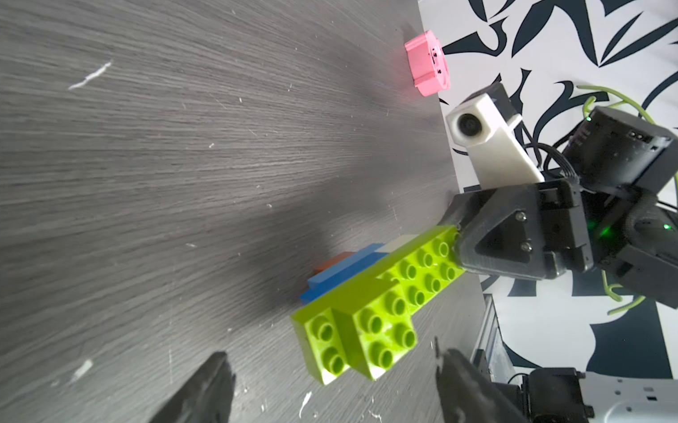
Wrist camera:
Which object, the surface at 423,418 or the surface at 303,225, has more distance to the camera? the surface at 423,418
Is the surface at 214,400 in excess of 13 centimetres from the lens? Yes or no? no
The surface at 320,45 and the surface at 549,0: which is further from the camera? the surface at 549,0
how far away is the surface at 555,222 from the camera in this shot 21.5 centimetres
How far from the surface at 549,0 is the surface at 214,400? 83.1 centimetres
